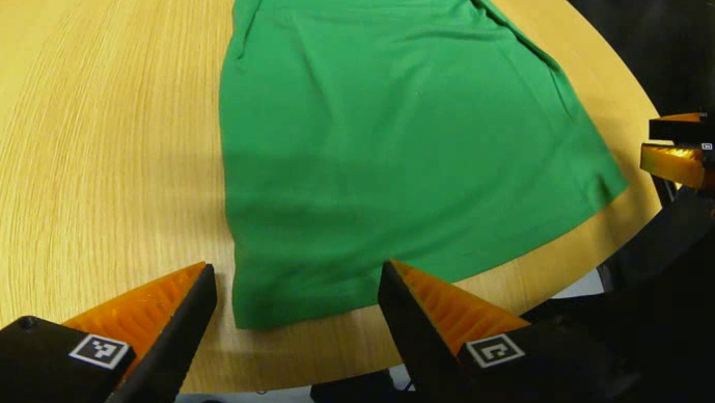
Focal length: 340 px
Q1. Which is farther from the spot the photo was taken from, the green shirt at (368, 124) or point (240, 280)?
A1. The green shirt at (368, 124).

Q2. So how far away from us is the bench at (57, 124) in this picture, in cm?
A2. Approx. 15.0 cm.

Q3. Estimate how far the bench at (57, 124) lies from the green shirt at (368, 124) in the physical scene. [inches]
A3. Approx. 8.6 in.

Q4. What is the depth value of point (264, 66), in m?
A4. Approx. 0.210 m.

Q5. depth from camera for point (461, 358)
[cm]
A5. Approx. 8.2 cm.

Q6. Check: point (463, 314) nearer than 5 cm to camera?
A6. No.

